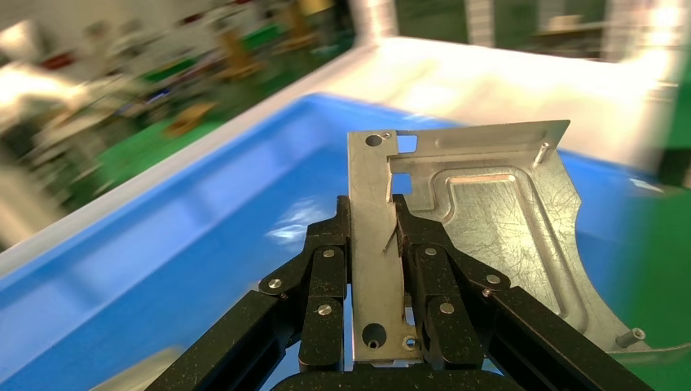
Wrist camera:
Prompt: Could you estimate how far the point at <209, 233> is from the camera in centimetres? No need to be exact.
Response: approximately 37 cm

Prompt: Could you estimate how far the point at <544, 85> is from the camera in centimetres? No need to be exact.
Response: approximately 49 cm

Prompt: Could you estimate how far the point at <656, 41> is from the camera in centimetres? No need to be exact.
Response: approximately 45 cm

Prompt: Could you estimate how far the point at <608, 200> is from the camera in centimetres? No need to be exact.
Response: approximately 27 cm

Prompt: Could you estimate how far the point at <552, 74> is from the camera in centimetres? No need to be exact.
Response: approximately 50 cm

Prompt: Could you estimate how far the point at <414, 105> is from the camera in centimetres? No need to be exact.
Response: approximately 50 cm

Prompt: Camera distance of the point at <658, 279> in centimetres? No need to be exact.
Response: approximately 54 cm

